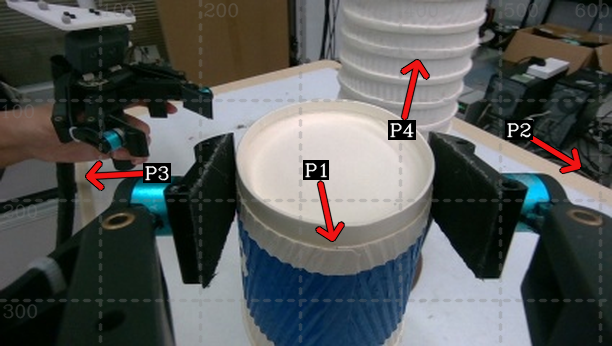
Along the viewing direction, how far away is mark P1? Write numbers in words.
Seven centimetres.
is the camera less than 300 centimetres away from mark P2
Yep.
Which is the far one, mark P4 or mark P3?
Mark P3.
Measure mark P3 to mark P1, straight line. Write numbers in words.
Forty-six centimetres.
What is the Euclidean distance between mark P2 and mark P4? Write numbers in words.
One hundred eighty-two centimetres.
